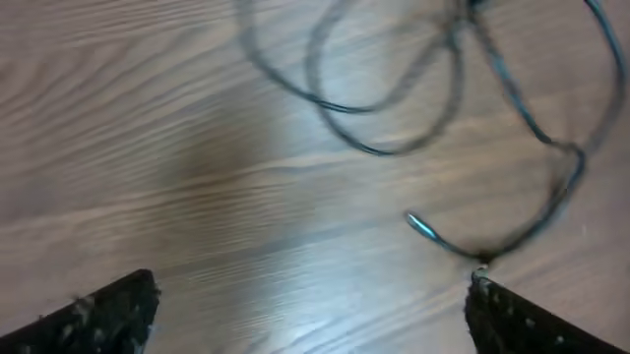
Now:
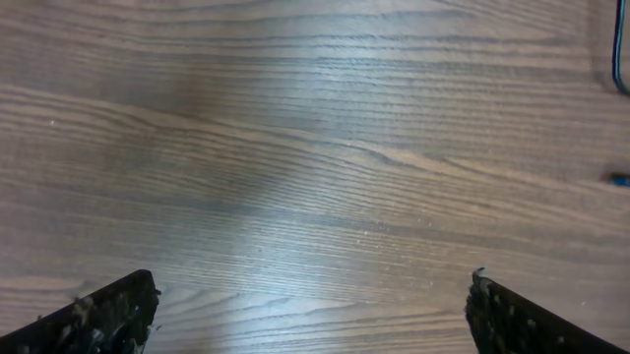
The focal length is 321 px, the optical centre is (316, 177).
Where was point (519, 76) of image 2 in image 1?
[384, 37]
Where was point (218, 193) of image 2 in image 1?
[153, 263]
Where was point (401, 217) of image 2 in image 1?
[337, 217]
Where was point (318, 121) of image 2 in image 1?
[211, 162]
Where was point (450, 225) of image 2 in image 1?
[392, 205]
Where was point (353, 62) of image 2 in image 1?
[217, 96]
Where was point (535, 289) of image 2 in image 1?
[522, 232]
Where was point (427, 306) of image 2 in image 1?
[412, 293]
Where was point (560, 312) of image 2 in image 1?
[564, 245]
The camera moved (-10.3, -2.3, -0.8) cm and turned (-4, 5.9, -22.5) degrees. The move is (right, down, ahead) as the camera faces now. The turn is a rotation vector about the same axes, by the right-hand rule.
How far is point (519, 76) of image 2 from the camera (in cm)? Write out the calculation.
In image 1: (384, 37)
Lens distortion: small
Without the rotation = (384, 37) rotated by (4, -5.9, 22.5) degrees = (405, 45)
Shift in x = 405 - 519 = -114 px
Pixels from centre = 405 - 316 = 89 px
Depth = (focal length · move right - pixels from centre · move ahead) / shift = (321 · (-10.3) - 89 · (-0.8)) / (-114) = (-3306.3 - (-71.2)) / (-114) = -3235.1 / (-114) = 28.4 cm
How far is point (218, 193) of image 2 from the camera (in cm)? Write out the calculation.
In image 1: (153, 263)
Lens distortion: small
Without the rotation = (153, 263) rotated by (4, -5.9, 22.5) degrees = (94, 166)
Shift in x = 94 - 218 = -124 px
Pixels from centre = 94 - 316 = -222 px
Depth = (focal length · move right - pixels from centre · move ahead) / shift = (321 · (-10.3) - (-222) · (-0.8)) / (-124) = (-3306.3 - 177.6) / (-124) = -3483.9 / (-124) = 28.1 cm
